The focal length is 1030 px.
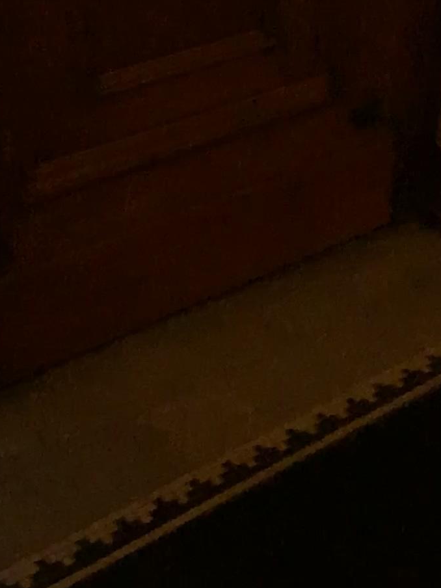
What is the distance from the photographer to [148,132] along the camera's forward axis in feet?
6.94

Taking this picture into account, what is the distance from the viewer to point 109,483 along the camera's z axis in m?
1.98

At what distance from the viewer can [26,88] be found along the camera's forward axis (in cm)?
190

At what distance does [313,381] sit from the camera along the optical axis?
7.26ft

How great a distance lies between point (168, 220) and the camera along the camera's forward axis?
225cm

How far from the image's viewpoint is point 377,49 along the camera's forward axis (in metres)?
2.37

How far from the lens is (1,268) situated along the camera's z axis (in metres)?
2.06

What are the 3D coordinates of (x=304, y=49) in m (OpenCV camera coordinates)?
(0.18, -0.54, 2.25)

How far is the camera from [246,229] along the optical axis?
7.89ft

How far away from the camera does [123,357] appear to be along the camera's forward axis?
2281 mm
